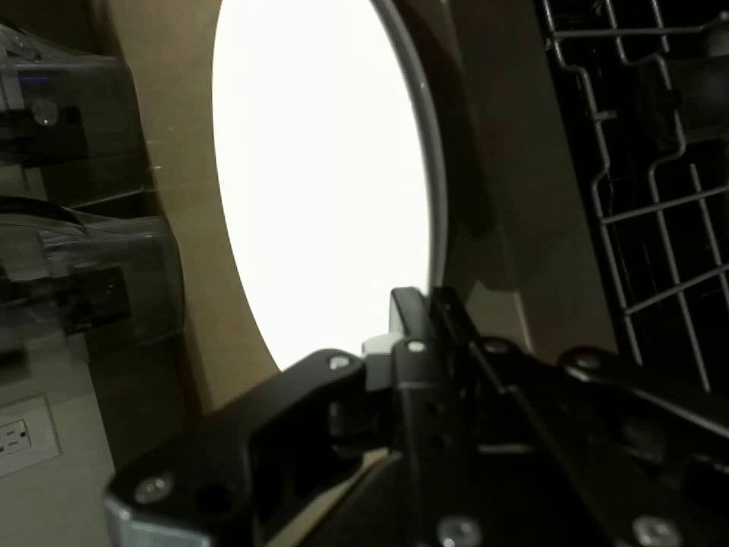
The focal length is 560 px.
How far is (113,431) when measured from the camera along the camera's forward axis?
68.2cm

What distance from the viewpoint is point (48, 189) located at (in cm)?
58.7

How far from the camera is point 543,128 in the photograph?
0.196 meters

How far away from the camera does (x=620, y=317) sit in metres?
0.346

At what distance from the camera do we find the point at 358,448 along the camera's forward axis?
12.5cm

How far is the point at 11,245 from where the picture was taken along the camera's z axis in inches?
19.80

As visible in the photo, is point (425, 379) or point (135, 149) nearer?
point (425, 379)

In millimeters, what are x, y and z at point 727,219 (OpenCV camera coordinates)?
(255, -38, 412)

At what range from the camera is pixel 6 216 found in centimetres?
48.0

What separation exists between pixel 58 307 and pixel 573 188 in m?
0.508

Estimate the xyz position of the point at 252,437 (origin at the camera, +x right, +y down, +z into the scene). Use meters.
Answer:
(-0.019, 0.028, 0.095)

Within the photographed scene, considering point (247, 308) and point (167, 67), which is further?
point (167, 67)

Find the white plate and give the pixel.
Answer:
[323,168]

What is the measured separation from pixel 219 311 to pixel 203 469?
418 mm

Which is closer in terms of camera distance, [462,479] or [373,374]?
[462,479]

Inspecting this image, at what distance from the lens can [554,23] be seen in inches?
13.52

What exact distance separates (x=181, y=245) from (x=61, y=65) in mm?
221

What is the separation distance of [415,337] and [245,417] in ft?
0.164
